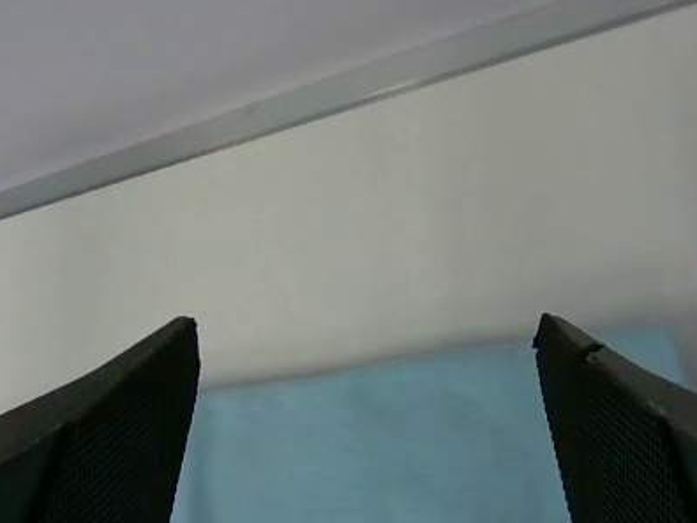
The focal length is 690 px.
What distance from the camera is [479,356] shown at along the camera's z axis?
1.064ft

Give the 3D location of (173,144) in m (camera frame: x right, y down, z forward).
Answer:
(-0.119, -0.080, 0.473)

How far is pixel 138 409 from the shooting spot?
11.3 centimetres

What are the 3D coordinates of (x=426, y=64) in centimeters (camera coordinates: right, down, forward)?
(4.4, -11.2, 38.7)

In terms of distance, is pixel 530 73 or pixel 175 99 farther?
pixel 175 99

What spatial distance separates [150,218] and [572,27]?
0.287 meters

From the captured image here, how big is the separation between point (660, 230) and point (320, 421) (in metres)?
0.190

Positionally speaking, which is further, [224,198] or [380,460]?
[224,198]

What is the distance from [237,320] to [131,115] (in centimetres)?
16.8

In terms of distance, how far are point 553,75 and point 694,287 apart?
12.5cm

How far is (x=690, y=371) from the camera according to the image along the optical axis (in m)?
0.279

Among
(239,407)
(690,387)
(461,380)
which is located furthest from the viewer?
(239,407)

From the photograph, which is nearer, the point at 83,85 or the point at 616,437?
the point at 616,437

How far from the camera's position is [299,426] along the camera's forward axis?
0.364m

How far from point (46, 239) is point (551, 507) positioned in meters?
0.397

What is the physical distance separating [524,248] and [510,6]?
5.38 inches

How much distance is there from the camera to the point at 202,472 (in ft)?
1.276

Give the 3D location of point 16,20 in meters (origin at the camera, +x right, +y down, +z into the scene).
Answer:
(-0.176, -0.128, 0.366)

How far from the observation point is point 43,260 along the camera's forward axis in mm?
508

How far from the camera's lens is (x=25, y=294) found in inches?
20.08

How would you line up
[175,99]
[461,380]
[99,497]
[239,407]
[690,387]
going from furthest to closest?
[175,99] > [239,407] > [461,380] > [690,387] > [99,497]

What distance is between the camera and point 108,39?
38.5 centimetres

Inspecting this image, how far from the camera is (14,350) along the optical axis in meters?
0.501
